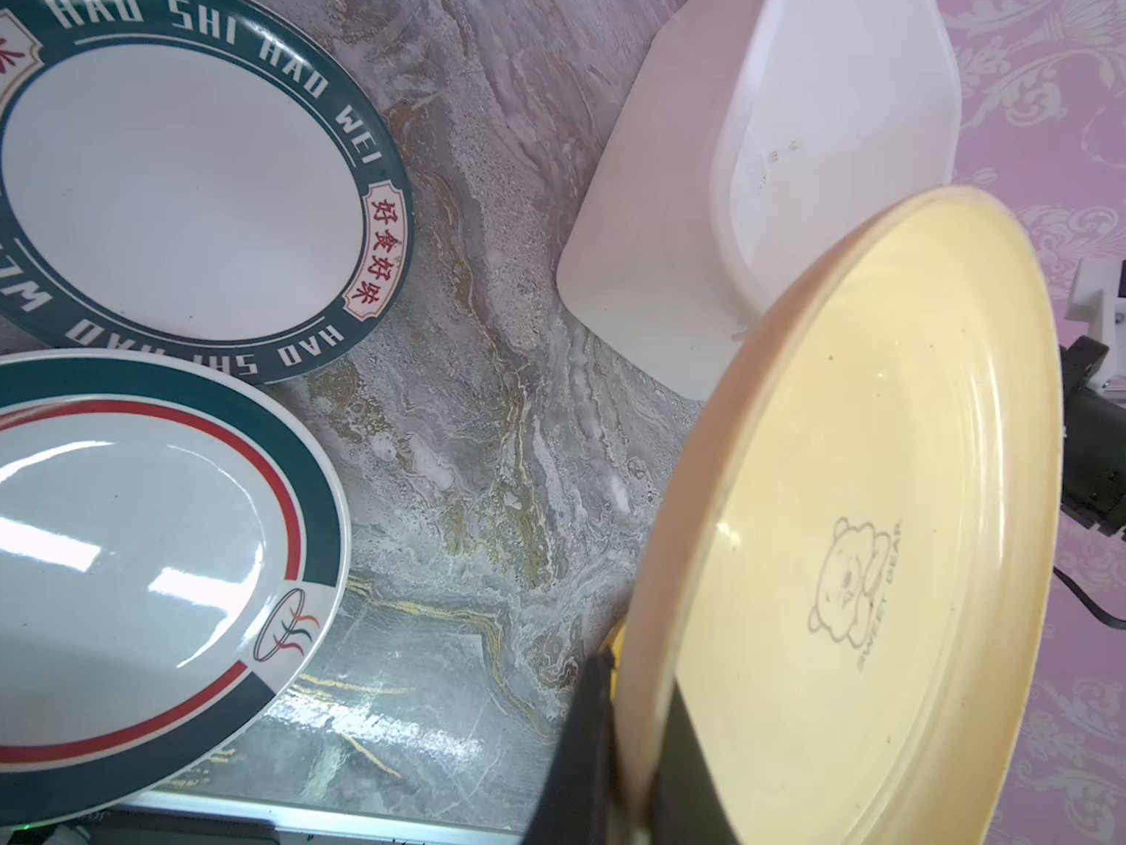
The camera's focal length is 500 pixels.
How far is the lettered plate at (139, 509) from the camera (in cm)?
20.6
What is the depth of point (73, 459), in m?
0.209
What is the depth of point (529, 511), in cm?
35.6
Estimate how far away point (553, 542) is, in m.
0.368
